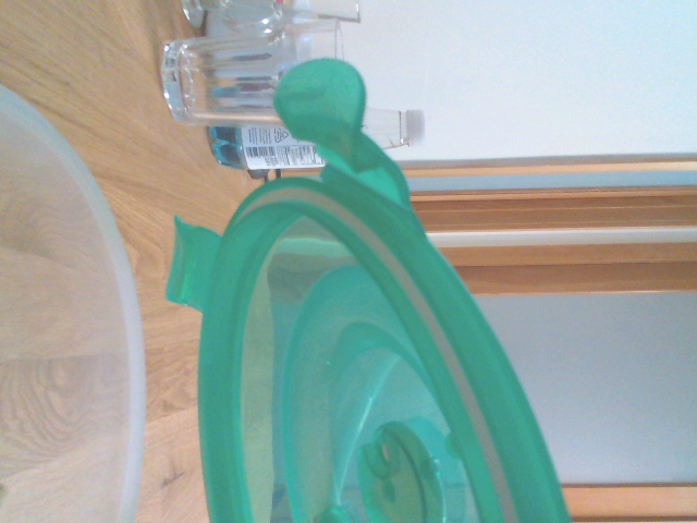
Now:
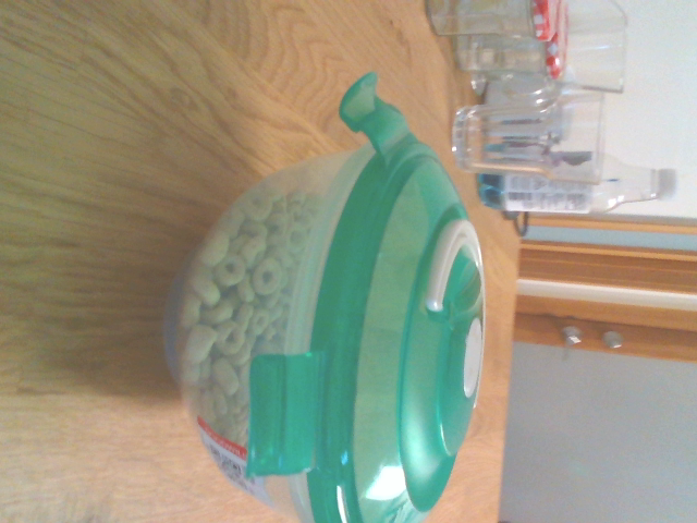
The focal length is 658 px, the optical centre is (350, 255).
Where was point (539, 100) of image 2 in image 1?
[266, 31]
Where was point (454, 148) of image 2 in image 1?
[167, 95]
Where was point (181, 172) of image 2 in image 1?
out of view
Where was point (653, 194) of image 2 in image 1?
[402, 139]
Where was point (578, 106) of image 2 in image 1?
[314, 38]
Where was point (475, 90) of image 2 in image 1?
[190, 21]
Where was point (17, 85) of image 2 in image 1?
out of view
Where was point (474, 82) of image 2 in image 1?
[186, 10]
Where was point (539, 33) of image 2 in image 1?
out of view
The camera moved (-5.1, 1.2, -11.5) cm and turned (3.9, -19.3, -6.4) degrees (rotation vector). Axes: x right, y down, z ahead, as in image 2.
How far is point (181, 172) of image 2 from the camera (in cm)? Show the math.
In image 1: out of view, so can't triangulate
Estimated depth ≈ 27.6 cm
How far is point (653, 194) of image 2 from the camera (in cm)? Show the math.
In image 1: (402, 139)
Lens distortion: small
With the camera's turn undone = (402, 139) rotated by (-3.9, 19.3, 6.4) degrees = (650, 197)
Disparity in x = 650 − 653 = -3 px, too small to triangulate
Estimated depth ≈ 68.1 cm
